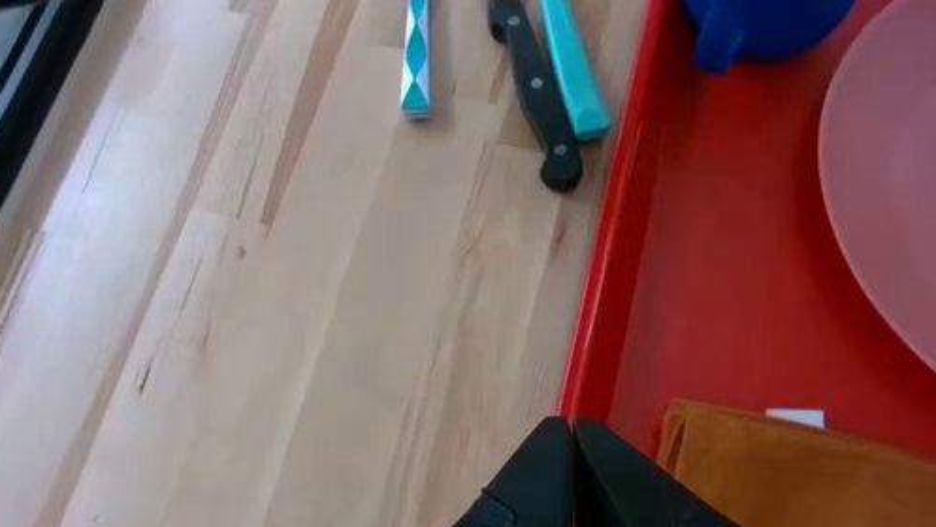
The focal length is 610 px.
How far must I translate sideways so my jaws align with the blue mug at (774, 31)?
right: 109 mm
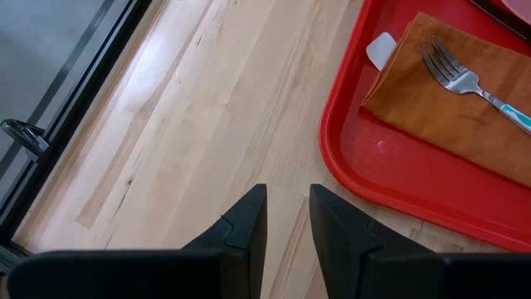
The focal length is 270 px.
How far must I translate sideways so my jaws align with the tray at (401, 173)?
right: 117 mm
